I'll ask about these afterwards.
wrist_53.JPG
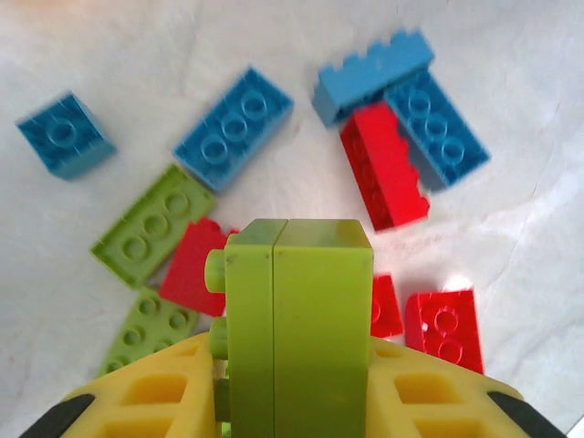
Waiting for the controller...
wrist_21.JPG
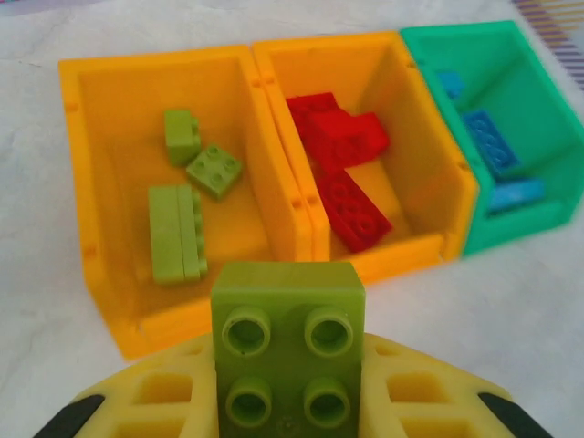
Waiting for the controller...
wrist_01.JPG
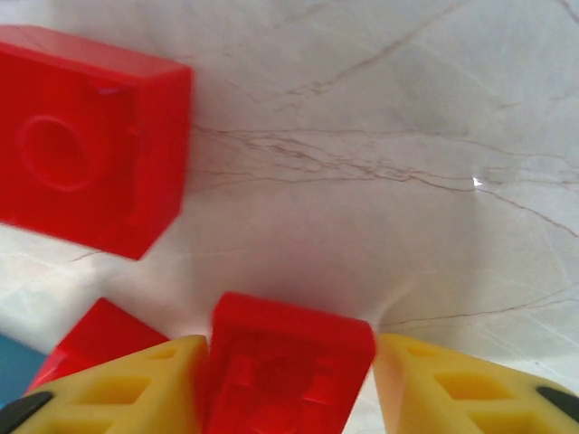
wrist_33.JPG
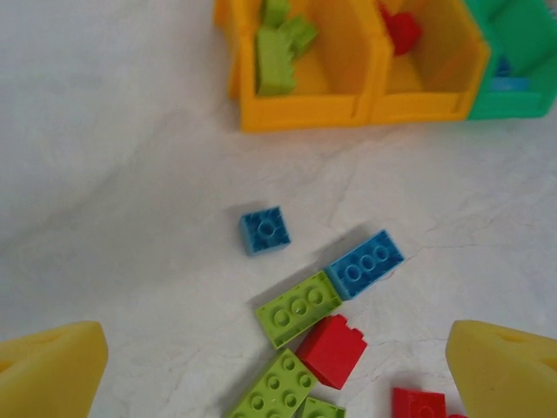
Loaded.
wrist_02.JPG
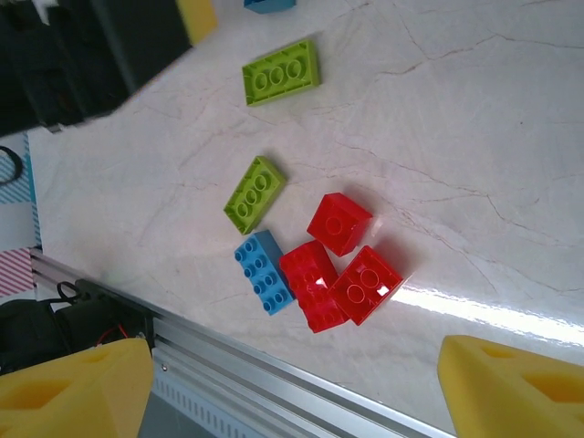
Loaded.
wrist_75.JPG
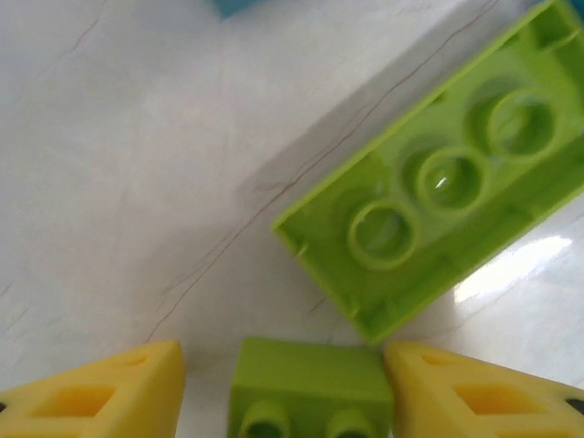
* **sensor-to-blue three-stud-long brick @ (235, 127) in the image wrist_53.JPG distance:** 7.5 inches
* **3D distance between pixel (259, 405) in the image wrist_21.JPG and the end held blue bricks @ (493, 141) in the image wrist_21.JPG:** 13.4 inches
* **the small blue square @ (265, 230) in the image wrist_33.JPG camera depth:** 10.7 inches
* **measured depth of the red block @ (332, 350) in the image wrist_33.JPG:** 9.4 inches
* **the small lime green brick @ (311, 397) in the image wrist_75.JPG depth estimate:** 2.9 inches
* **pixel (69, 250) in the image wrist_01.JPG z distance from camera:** 3.8 inches
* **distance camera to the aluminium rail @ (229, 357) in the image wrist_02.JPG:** 14.5 inches
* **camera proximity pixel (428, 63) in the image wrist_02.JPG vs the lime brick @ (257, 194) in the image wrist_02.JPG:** pixel (428, 63) in the image wrist_02.JPG
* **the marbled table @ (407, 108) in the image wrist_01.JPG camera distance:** 2.6 inches
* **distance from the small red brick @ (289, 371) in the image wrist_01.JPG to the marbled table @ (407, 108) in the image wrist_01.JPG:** 2.2 inches
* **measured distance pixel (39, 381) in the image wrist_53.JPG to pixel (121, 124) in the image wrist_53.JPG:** 5.7 inches
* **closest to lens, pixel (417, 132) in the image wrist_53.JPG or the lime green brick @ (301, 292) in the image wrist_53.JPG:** the lime green brick @ (301, 292) in the image wrist_53.JPG
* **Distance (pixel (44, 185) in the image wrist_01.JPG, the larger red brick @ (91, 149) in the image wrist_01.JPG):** 0.5 inches
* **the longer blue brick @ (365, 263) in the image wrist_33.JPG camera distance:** 11.2 inches
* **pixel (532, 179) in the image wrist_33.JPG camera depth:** 15.4 inches
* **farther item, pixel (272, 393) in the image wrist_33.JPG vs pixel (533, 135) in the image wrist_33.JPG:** pixel (533, 135) in the image wrist_33.JPG
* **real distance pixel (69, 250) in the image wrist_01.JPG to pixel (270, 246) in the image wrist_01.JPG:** 2.2 inches
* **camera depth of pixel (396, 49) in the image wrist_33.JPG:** 15.3 inches
